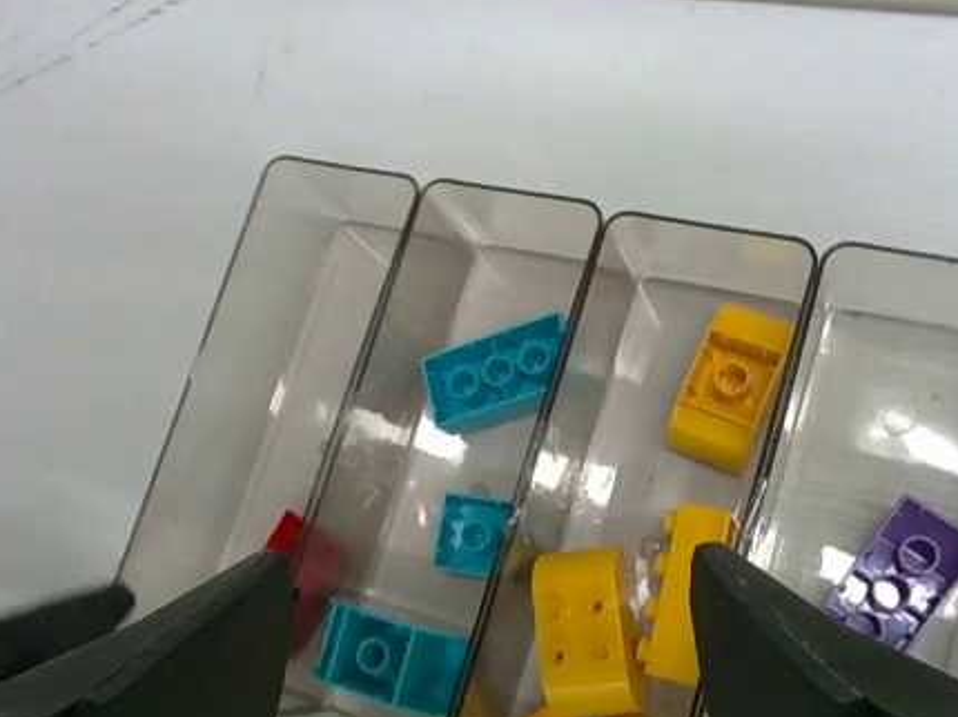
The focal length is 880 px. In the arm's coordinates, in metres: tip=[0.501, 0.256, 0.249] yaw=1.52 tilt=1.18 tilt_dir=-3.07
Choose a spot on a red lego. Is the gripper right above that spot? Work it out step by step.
Red lego: at (326, 562)
Where the gripper would land: (654, 642)
Gap right in the picture: about -0.129 m
Gap up in the picture: about 0.035 m
Picture right, in the arm's axes = (cos(yaw), sin(yaw)) = (cos(1.52), sin(1.52)) = (0.051, 0.999)
Picture up, in the arm's axes = (-sin(yaw), cos(yaw)) = (-0.999, 0.051)
Move = gap right * picture right + gap up * picture up = -0.129 * (0.051, 0.999) + 0.035 * (-0.999, 0.051) = (-0.042, -0.127) m
Target = tip + move = (0.501, 0.256) + (-0.042, -0.127) = (0.459, 0.129) m
Length of the move = sqrt((-0.042)^2 + (-0.127)^2) = 0.134 m
Lined up (within 0.02 m)? 0.134 >= 0.02, so no
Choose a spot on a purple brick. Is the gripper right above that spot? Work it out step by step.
Purple brick: at (921, 551)
Where the gripper would land: (654, 642)
Gap right in the picture: about 0.094 m
Gap up in the picture: about 0.029 m
Picture right, in the arm's axes = (cos(yaw), sin(yaw)) = (cos(1.52), sin(1.52)) = (0.051, 0.999)
Picture up, in the arm's axes = (-sin(yaw), cos(yaw)) = (-0.999, 0.051)
Move = gap right * picture right + gap up * picture up = 0.094 * (0.051, 0.999) + 0.029 * (-0.999, 0.051) = (-0.024, 0.095) m
Target = tip + move = (0.501, 0.256) + (-0.024, 0.095) = (0.477, 0.351) m
Length of the move = sqrt((-0.024)^2 + 0.095^2) = 0.098 m
Lined up (within 0.02 m)? 0.098 >= 0.02, so no
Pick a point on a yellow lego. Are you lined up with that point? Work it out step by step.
Yellow lego: at (736, 368)
Where the gripper would land: (654, 642)
Gap right in the picture: about 0.037 m
Gap up in the picture: about 0.102 m
Picture right, in the arm's axes = (cos(yaw), sin(yaw)) = (cos(1.52), sin(1.52)) = (0.051, 0.999)
Picture up, in the arm's axes = (-sin(yaw), cos(yaw)) = (-0.999, 0.051)
Move = gap right * picture right + gap up * picture up = 0.037 * (0.051, 0.999) + 0.102 * (-0.999, 0.051) = (-0.100, 0.042) m
Target = tip + move = (0.501, 0.256) + (-0.100, 0.042) = (0.401, 0.298) m
Length of the move = sqrt((-0.100)^2 + 0.042^2) = 0.108 m
Lined up (within 0.02 m)? 0.108 >= 0.02, so no
